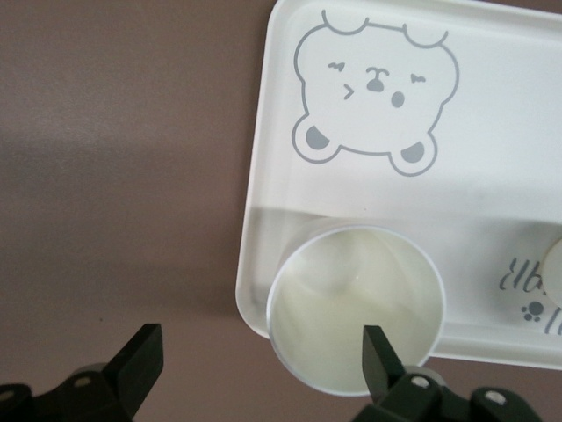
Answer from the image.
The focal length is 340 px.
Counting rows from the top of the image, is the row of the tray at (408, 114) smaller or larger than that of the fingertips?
Smaller.
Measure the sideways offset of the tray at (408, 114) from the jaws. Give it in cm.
Right 8.9 cm.
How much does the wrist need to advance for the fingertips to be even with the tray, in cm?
6.0 cm.
